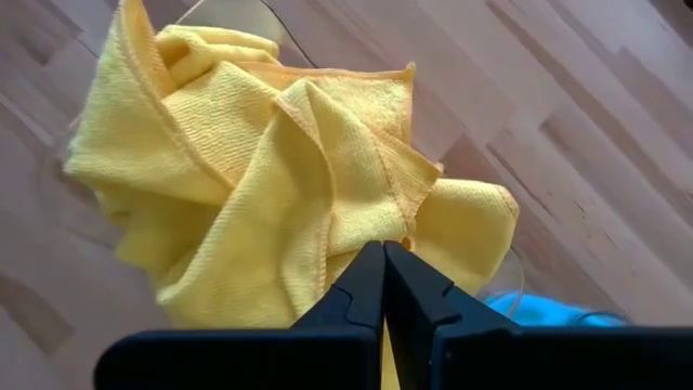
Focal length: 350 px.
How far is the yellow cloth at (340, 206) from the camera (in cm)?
18.2
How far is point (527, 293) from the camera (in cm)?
32.1
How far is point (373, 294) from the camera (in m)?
0.070
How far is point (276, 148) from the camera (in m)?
0.167
